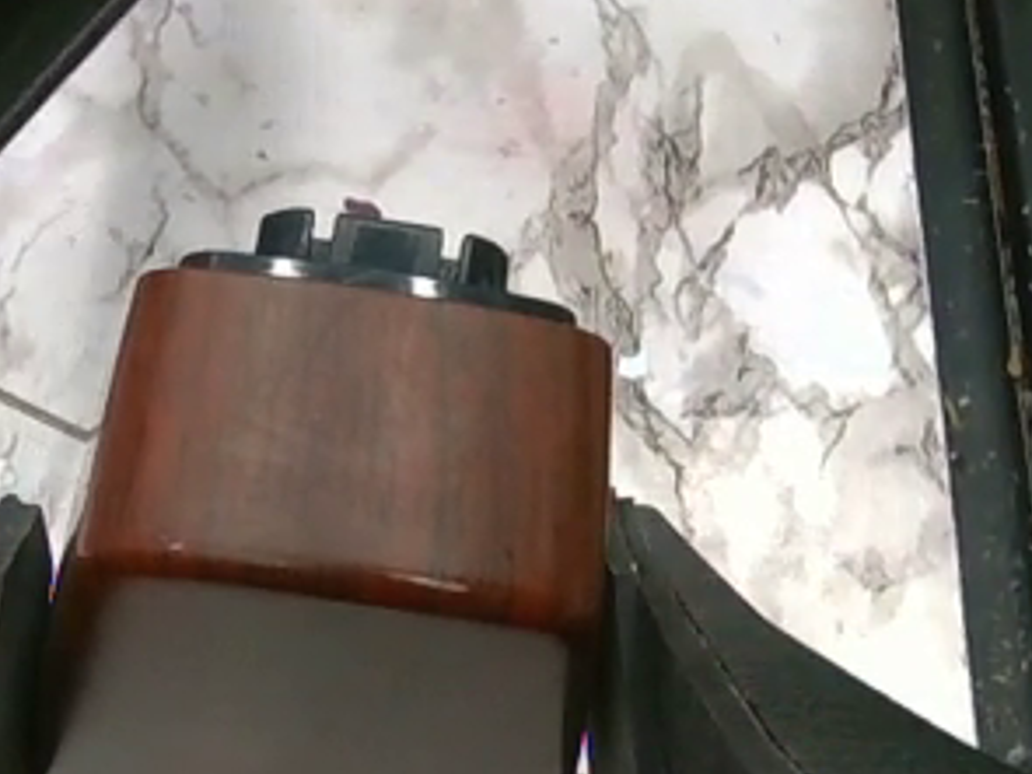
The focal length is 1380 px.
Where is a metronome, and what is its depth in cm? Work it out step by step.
Pixel: (355, 464)
Edges: (56, 619), (593, 693)
Span in the image = sqrt((593 - 56)^2 + (693 - 619)^2) = 542 px
Physical span ≈ 4.3 cm
Distance from the camera = focal length * physical span / span in the image = 1380 * 4.3 / 542 = 10.9 cm
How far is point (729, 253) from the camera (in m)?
0.338
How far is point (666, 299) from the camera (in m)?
0.332
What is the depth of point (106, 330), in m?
0.327
